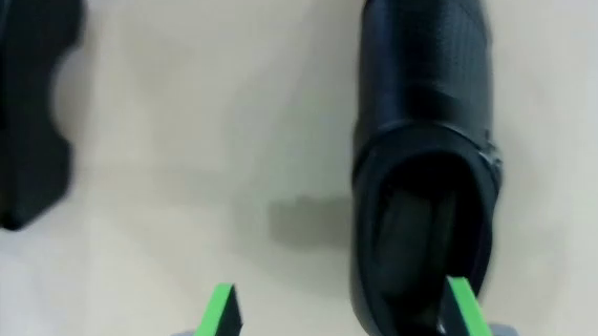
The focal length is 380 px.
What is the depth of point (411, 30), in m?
0.194
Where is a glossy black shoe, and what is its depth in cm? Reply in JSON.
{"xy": [415, 86], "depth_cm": 17.8}
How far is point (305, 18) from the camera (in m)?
0.245
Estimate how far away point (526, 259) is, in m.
0.266
